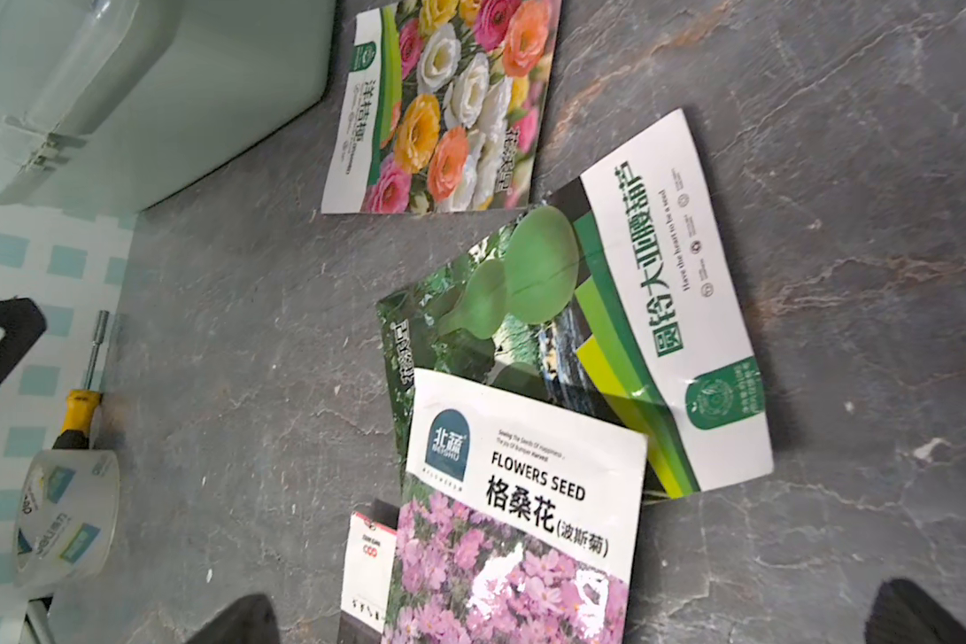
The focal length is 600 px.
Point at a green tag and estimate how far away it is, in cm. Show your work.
Location: (727, 395)
Edges: (686, 408), (761, 383)
Span in pixels = √((761 − 686)² + (408 − 383)²) = 79 px
Physical span ≈ 2.4 cm
Depth = focal length × physical span ÷ span in pixels = 600 × 2.4 ÷ 79 = 18.2 cm
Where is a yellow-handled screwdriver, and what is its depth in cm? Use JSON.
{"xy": [83, 399], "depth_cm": 58.2}
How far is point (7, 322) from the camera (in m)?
0.271
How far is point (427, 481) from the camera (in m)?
0.253
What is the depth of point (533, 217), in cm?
24.7
